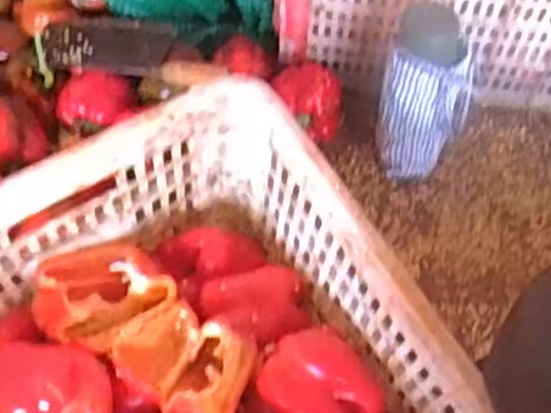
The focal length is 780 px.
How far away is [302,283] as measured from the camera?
72.4 cm

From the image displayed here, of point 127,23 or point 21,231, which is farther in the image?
point 127,23

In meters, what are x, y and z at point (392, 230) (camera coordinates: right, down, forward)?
(0.154, 0.031, 1.010)

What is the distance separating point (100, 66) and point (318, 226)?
0.544m

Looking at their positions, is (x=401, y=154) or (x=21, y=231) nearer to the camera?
(x=21, y=231)

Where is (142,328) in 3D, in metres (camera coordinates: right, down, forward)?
(-0.107, 0.100, 0.646)

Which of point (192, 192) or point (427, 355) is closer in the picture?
point (427, 355)

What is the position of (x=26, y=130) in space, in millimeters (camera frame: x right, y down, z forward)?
(-305, -93, 1002)

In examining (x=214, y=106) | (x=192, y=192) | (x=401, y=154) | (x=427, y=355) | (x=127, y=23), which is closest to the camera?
(x=427, y=355)

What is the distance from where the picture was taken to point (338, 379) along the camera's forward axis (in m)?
0.635

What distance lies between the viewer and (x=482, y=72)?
3.446ft

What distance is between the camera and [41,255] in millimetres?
664

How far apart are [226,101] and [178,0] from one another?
0.501m

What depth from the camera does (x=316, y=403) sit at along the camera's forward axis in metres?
0.630

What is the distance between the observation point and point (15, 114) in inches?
39.69

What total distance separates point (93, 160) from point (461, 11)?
1.774 feet

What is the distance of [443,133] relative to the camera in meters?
0.989

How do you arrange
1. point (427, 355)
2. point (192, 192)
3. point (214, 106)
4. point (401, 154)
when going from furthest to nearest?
1. point (401, 154)
2. point (192, 192)
3. point (214, 106)
4. point (427, 355)

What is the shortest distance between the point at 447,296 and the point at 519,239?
0.445 feet

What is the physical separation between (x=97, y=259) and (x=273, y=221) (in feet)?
0.525

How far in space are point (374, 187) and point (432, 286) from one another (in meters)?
0.168

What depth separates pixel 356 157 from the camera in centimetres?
107.7

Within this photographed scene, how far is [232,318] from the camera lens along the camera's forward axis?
2.261 feet
